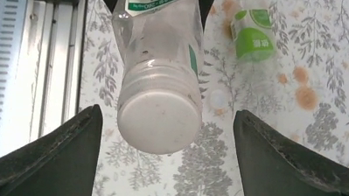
the small white cap located at (215, 98) sideways distance from gripper (centimeters) ... right 7.2
the squat green bottle located at (252, 32) sideways distance from gripper (centimeters) ... right 13.0
end effector to the squat green bottle located at (252, 32) axial (centimeters) ... 32.0
the small white cap located at (215, 98) depth (centimeters) ... 56.0
